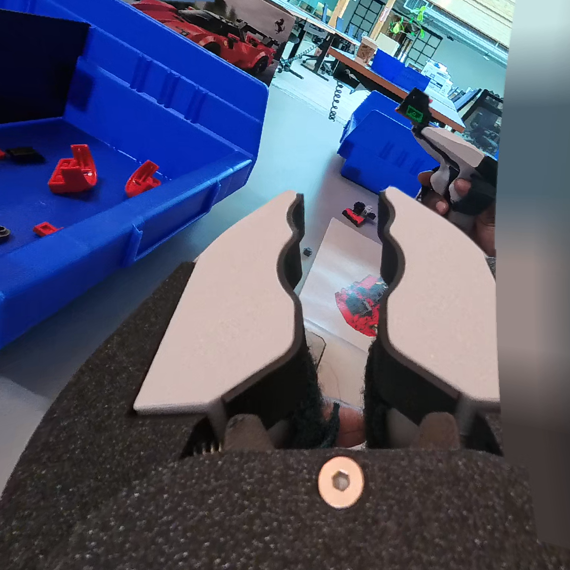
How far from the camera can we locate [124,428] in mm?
70

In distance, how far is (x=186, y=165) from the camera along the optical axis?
296 mm

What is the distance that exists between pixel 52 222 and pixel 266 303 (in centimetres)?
19.0

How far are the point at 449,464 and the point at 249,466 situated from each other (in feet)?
0.089

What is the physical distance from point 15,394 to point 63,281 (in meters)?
0.046

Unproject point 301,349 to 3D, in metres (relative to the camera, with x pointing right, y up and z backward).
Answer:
(0.004, -0.012, -0.077)

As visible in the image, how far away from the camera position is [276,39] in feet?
1.751

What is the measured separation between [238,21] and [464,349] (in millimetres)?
595

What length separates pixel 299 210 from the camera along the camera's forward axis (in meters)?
0.116

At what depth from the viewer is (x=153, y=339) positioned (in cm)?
8.3

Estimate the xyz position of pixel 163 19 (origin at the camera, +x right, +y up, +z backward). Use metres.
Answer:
(-0.161, 0.357, -0.481)

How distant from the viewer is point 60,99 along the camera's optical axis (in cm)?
29.3

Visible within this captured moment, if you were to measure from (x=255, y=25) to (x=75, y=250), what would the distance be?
0.521 metres

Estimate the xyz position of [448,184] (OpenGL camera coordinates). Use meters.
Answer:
(0.148, 0.090, -0.311)

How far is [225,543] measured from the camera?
52mm

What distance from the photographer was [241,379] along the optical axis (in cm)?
7.3

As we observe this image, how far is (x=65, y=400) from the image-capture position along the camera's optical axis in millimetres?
75

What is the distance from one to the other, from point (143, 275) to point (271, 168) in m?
0.237
